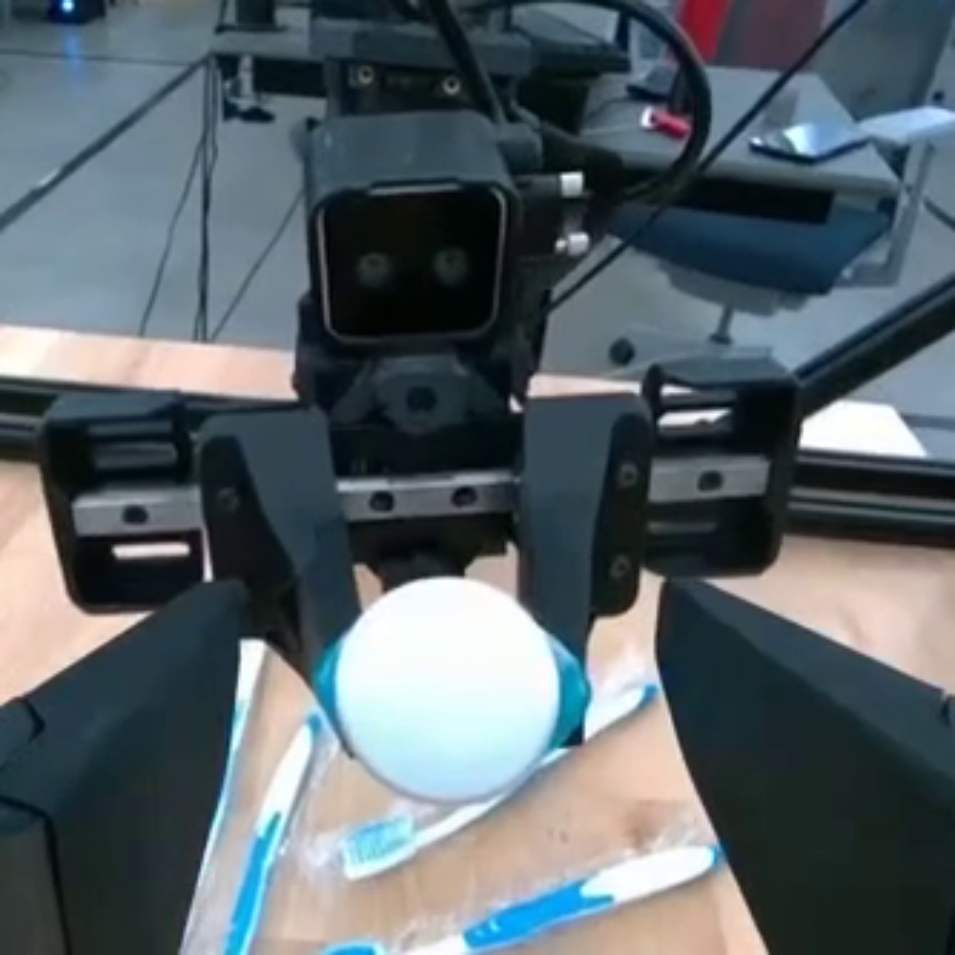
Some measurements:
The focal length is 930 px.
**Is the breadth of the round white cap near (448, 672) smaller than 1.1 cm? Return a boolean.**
False

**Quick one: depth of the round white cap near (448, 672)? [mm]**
101 mm.

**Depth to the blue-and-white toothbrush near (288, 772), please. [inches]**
15.7 in.

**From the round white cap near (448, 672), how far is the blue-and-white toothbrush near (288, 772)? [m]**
0.322 m.

